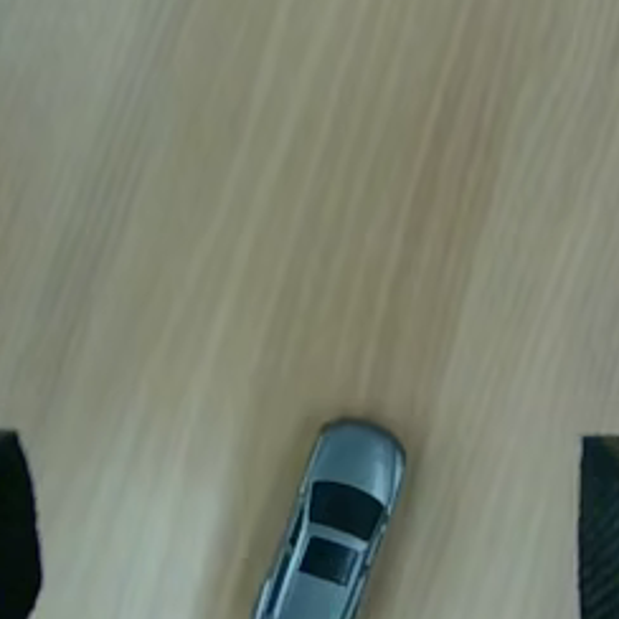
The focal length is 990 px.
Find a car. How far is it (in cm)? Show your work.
Location: (313, 587)
Opposite edges: (288, 529), (374, 560)
Apparent size = √((374 - 288)² + (560 - 529)²) = 91 px
Actual size ≈ 2.5 cm
Distance = focal length × actual size / apparent size = 990 × 2.5 / 91 = 27.2 cm
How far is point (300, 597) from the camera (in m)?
0.26
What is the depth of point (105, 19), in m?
0.30
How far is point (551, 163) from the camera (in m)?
0.30
